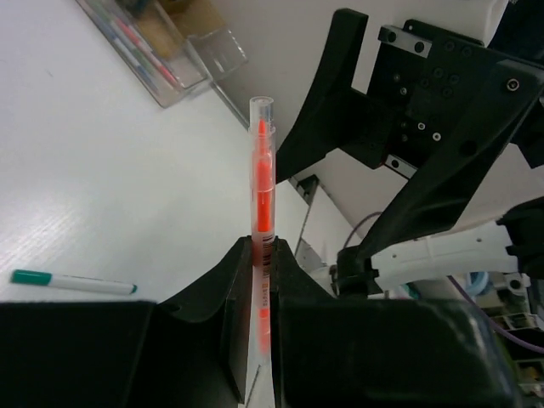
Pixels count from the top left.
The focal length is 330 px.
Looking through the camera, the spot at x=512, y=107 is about 15.7 centimeters away.
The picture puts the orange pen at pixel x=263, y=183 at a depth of 12.1 centimeters.
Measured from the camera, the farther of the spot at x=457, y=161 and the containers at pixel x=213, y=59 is the containers at pixel x=213, y=59.
